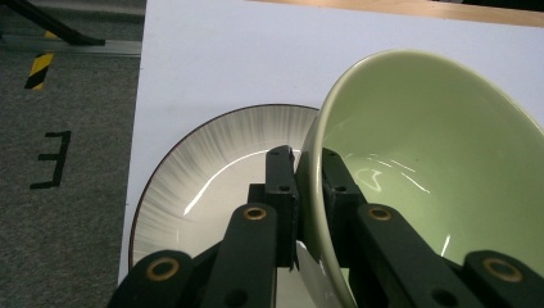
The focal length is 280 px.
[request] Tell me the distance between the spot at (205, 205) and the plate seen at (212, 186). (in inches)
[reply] 0.5 in
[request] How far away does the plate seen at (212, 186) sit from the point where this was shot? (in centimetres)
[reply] 18.5 cm
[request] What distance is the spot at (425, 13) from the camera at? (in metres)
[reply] 0.435 m
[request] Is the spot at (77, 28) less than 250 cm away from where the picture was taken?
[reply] Yes
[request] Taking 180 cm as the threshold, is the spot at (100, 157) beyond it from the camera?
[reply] No
